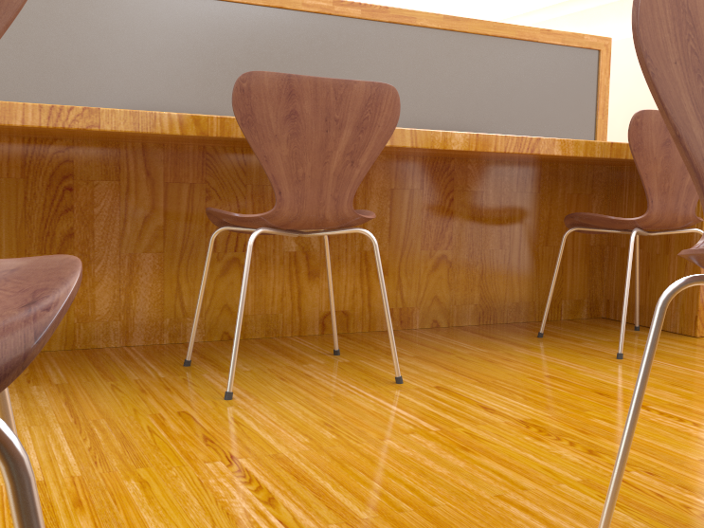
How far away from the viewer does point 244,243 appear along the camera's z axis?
97.0 inches

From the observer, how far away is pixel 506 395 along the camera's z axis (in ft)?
6.06

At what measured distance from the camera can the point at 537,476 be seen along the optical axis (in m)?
1.32

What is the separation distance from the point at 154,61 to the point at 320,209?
2.65ft

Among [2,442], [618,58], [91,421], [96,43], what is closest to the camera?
[2,442]

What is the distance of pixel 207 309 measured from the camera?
243 centimetres

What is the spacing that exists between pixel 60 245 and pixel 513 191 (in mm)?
1454

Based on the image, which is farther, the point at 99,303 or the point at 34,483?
the point at 99,303

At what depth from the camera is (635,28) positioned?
34.8 inches

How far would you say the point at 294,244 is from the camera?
253cm

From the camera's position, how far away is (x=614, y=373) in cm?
210

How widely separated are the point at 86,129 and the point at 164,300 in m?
0.68

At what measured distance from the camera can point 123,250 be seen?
2.32m

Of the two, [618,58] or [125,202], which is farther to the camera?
[618,58]

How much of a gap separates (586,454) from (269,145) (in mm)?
894

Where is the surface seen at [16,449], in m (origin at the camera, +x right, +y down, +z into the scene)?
(-0.14, 0.08, 0.37)

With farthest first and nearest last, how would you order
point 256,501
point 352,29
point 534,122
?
1. point 534,122
2. point 352,29
3. point 256,501

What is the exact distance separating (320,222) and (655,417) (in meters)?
0.83

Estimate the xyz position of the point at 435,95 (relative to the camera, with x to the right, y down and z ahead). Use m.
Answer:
(0.27, -0.55, 2.74)

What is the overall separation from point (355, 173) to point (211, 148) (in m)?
0.66

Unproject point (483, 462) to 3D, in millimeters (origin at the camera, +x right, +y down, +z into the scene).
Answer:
(219, 330, 1389)

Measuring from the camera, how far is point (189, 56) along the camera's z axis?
2396 millimetres

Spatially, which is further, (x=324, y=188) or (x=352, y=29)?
(x=352, y=29)
